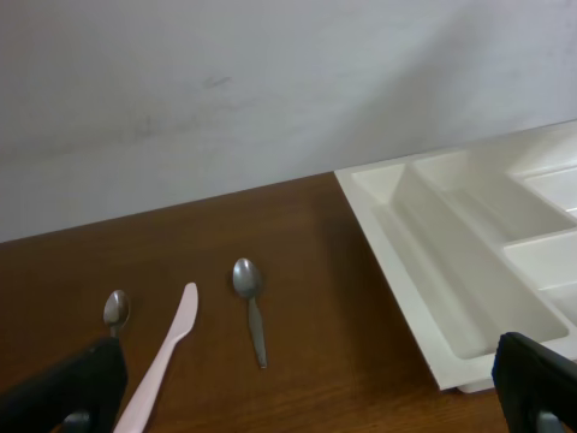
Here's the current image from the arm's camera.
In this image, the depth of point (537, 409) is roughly 7.7 cm.
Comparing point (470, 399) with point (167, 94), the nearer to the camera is point (470, 399).
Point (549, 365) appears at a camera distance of 7.2 cm.
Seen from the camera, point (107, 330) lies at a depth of 39.2 cm.
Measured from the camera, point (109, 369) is 9.1 cm away.
